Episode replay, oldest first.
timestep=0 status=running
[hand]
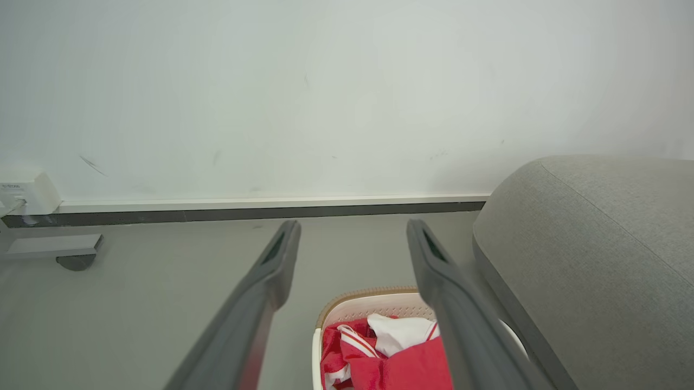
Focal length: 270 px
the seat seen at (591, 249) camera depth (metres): 0.397
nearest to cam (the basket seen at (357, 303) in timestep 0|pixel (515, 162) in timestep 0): basket seen at (357, 303) in timestep 0
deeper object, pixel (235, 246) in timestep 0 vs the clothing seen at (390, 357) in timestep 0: pixel (235, 246) in timestep 0
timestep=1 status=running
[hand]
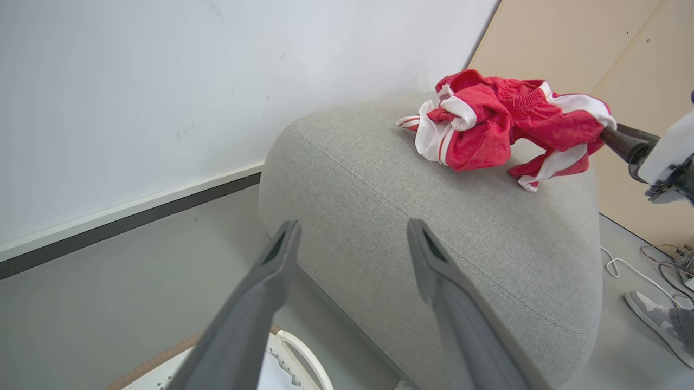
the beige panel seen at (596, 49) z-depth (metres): 0.835
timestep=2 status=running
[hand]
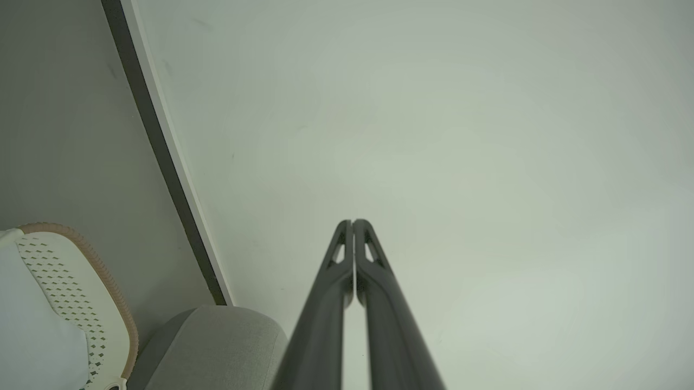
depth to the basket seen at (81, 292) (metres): 0.380
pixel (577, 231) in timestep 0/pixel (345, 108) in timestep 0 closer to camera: pixel (577, 231) in timestep 0
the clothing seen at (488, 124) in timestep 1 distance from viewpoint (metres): 0.340
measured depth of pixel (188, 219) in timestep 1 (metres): 0.638
